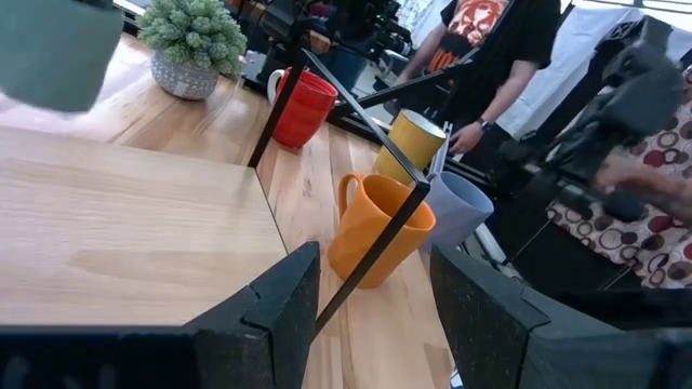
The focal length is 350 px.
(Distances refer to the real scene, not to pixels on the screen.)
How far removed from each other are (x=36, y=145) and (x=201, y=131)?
225 millimetres

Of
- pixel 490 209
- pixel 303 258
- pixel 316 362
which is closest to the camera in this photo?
pixel 303 258

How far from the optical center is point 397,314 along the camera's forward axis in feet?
1.210

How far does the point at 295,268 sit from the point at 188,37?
49.3cm

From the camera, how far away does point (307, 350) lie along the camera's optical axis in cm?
8.9

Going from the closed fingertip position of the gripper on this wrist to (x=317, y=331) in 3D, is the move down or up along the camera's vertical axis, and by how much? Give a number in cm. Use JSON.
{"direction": "down", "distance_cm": 7.5}

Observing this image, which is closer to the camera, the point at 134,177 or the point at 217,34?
the point at 134,177

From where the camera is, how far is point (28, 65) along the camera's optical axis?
0.286m

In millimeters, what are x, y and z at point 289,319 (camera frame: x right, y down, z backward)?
(-12, 24, -68)

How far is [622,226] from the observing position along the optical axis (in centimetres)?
197.0

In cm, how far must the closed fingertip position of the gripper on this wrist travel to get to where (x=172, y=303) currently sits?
16.3

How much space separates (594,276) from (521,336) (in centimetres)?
243.5

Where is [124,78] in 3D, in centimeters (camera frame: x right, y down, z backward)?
(-31.7, -17.0, -49.2)

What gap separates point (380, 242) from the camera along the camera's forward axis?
207mm

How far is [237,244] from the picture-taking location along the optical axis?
0.909 feet

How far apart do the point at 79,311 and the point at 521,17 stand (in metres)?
0.788

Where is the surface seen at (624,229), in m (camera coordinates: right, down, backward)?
(1.556, 0.180, -1.953)

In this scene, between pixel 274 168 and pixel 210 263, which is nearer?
pixel 210 263

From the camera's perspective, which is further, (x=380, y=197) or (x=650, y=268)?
(x=650, y=268)

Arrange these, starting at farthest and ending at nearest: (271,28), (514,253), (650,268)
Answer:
1. (514,253)
2. (650,268)
3. (271,28)

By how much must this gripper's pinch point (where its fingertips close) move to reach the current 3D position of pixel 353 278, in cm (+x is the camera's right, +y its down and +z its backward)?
(-0.7, 3.2, -11.1)

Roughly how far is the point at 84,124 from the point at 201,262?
0.826 ft

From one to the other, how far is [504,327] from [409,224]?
1.068 ft

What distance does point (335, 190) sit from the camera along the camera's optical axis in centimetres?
52.1

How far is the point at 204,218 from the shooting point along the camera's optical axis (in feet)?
0.928

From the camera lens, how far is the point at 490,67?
706mm

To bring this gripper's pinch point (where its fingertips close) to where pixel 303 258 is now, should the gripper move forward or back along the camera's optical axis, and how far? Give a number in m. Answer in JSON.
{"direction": "back", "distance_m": 0.019}
